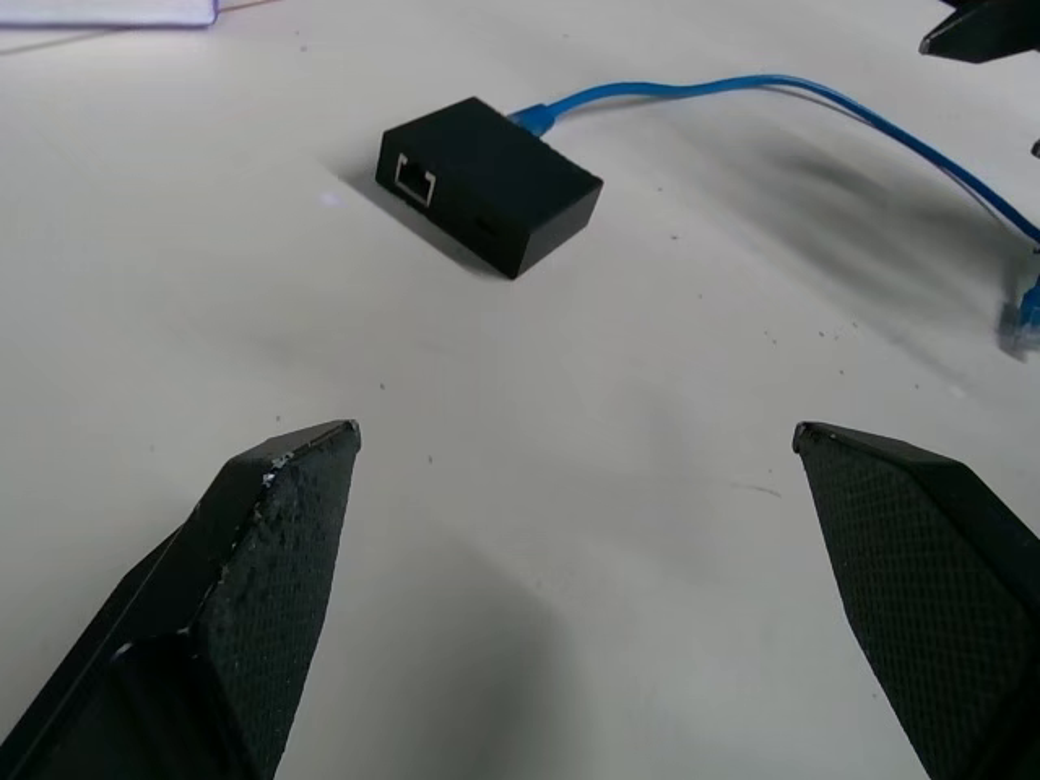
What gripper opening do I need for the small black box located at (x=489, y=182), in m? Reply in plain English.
In reality, the small black box located at (x=489, y=182) is 0.059 m wide.
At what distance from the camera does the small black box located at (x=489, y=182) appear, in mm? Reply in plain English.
The camera sees the small black box located at (x=489, y=182) at a depth of 184 mm.
